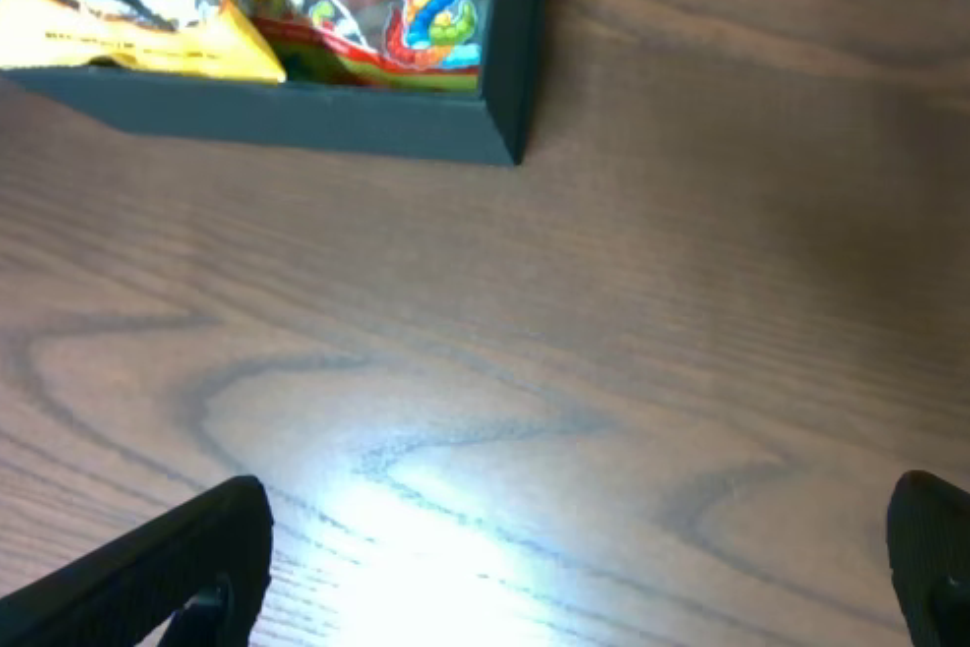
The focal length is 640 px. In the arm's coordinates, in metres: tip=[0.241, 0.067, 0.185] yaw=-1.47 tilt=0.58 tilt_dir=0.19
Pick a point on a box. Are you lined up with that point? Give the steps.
Box: at (412, 124)
Spot straight below the gripper: (598, 434)
Gap right in the image: about -0.074 m
Gap up in the image: about 0.126 m
Image right, in the arm's axes = (cos(yaw), sin(yaw)) = (cos(-1.47), sin(-1.47)) = (0.101, -0.995)
Image up, in the arm's axes = (-sin(yaw), cos(yaw)) = (0.995, 0.101)
Move = gap right * image right + gap up * image up = -0.074 * (0.101, -0.995) + 0.126 * (0.995, 0.101) = (0.118, 0.086) m
New position = tip + move = (0.241, 0.067) + (0.118, 0.086) = (0.359, 0.153) m
Distance to move = sqrt(0.118^2 + 0.086^2) = 0.146 m
Lined up (within 0.02 m)? 0.146 >= 0.02, so no
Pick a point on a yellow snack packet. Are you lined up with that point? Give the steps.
Yellow snack packet: at (132, 0)
Spot straight below the gripper: (598, 434)
Gap right in the image: about -0.174 m
Gap up in the image: about 0.165 m
Image right, in the arm's axes = (cos(yaw), sin(yaw)) = (cos(-1.47), sin(-1.47)) = (0.101, -0.995)
Image up, in the arm's axes = (-sin(yaw), cos(yaw)) = (0.995, 0.101)
Move = gap right * image right + gap up * image up = -0.174 * (0.101, -0.995) + 0.165 * (0.995, 0.101) = (0.147, 0.190) m
New position = tip + move = (0.241, 0.067) + (0.147, 0.190) = (0.388, 0.257) m
Distance to move = sqrt(0.147^2 + 0.190^2) = 0.240 m
Lined up (within 0.02 m)? 0.240 >= 0.02, so no
